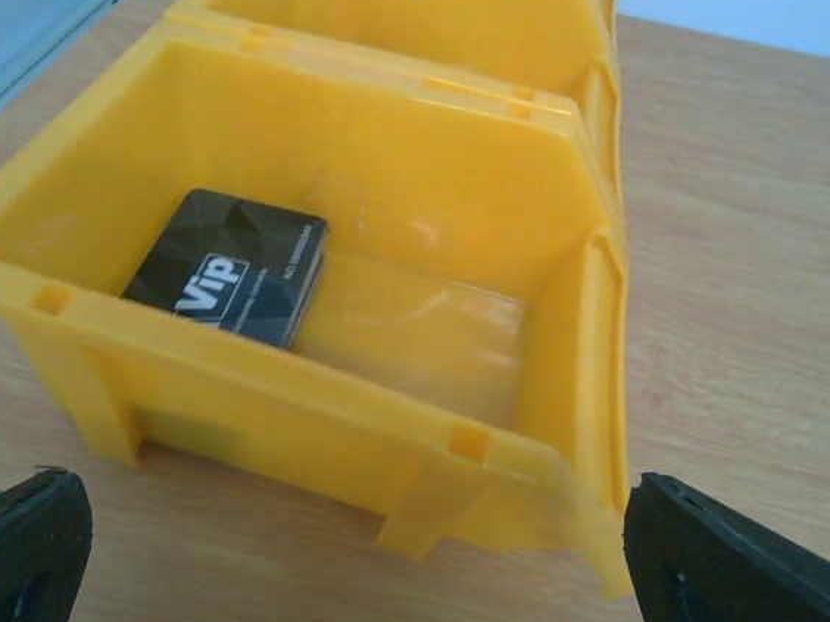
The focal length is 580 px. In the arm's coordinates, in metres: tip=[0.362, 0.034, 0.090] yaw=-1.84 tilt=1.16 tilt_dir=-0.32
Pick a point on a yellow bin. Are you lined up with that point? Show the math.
Yellow bin: at (445, 394)
Going straight down, the gripper lands at: (321, 618)
Error right in the picture ≈ 0.040 m
Error up in the picture ≈ 0.073 m
Picture right, in the arm's axes = (cos(yaw), sin(yaw)) = (cos(-1.84), sin(-1.84)) = (-0.266, -0.964)
Picture up, in the arm's axes = (-sin(yaw), cos(yaw)) = (0.964, -0.266)
Move = error right × picture right + error up × picture up = 0.040 × (-0.266, -0.964) + 0.073 × (0.964, -0.266) = (0.060, -0.058) m
Goal = tip + move = (0.362, 0.034) + (0.060, -0.058) = (0.422, -0.024) m
Distance to move = √(0.060² + (-0.058)²) = 0.083 m
Lined up (within 0.02 m)? 0.083 ≥ 0.02, so no
